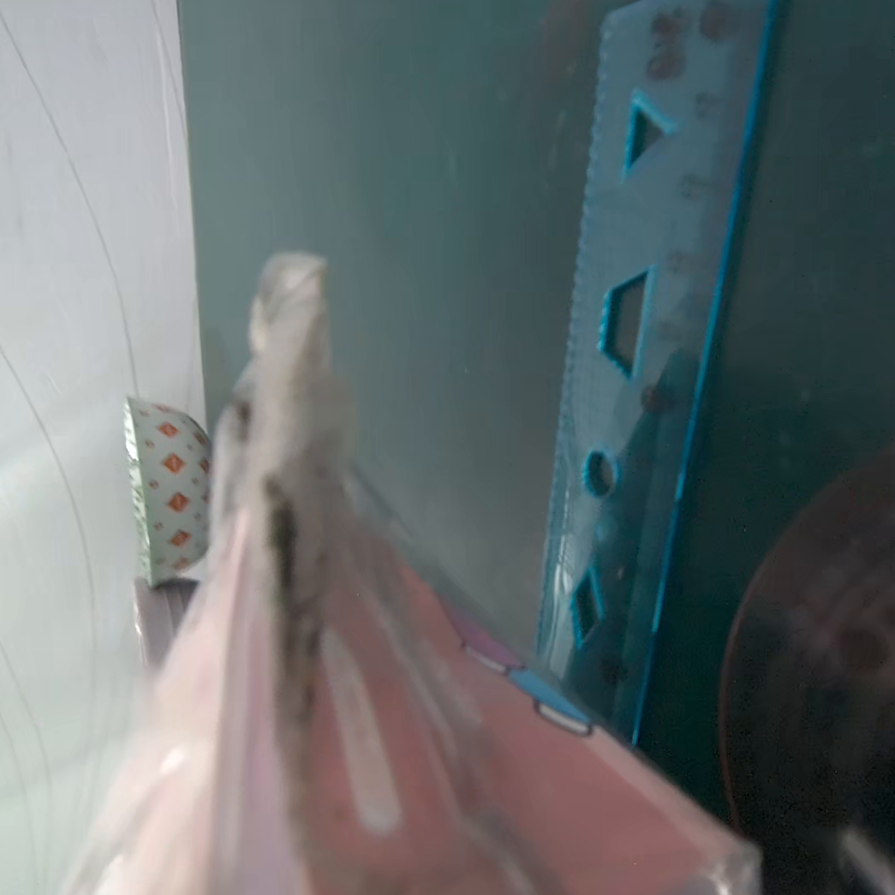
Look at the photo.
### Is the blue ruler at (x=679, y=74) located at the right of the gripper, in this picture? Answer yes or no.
yes

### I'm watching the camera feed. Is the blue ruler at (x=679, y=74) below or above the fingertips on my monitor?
above

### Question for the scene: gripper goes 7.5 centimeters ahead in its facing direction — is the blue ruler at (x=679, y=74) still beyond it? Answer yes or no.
no

